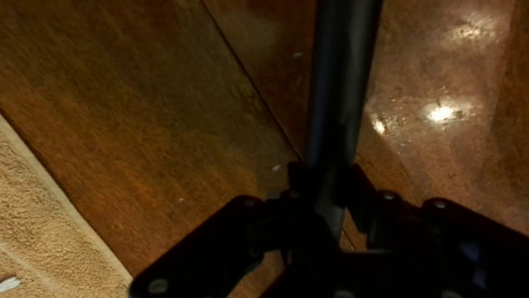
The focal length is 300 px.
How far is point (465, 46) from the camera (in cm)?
16.3
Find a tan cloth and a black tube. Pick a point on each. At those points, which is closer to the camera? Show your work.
Tan cloth: at (55, 255), depth ≈ 23.2 cm
Black tube: at (348, 18), depth ≈ 11.9 cm
Compare the depths: 11.9 < 23.2
Closer to the camera: black tube
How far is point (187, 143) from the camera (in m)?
0.194
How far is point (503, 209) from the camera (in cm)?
20.7
